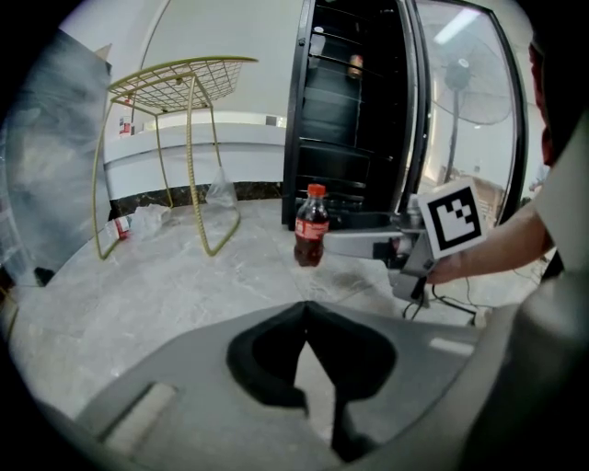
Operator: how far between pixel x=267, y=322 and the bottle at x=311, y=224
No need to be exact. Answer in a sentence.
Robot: The direct distance between pixel x=267, y=322 and the bottle at x=311, y=224 works out to 7 inches.
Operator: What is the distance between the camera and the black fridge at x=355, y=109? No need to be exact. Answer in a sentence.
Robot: The range from the camera to the black fridge at x=355, y=109 is 20 inches.
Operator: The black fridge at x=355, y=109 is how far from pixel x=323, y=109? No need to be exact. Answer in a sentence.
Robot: Between pixel x=323, y=109 and the black fridge at x=355, y=109, the distance is 7 inches.
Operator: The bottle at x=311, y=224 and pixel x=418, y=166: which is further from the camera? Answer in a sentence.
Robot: Of the bottle at x=311, y=224 and pixel x=418, y=166, the one sitting further away is pixel x=418, y=166.
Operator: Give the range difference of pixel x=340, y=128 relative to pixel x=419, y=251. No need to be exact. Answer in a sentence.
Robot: From the viewpoint, pixel x=340, y=128 is farther than pixel x=419, y=251 by approximately 17 inches.
